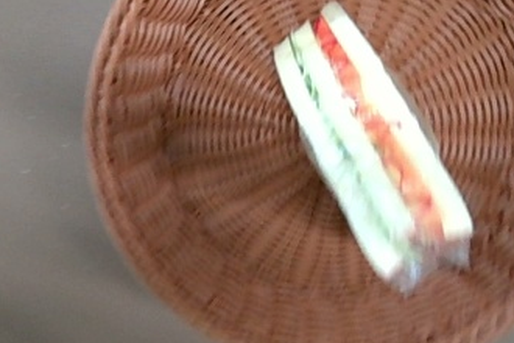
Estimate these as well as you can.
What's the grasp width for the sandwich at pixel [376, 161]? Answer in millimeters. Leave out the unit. 52
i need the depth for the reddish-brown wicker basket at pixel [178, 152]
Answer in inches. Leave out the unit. 15.5
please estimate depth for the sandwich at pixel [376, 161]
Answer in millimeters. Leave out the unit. 287
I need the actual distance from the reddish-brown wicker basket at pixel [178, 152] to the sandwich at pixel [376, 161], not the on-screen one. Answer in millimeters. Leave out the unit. 146
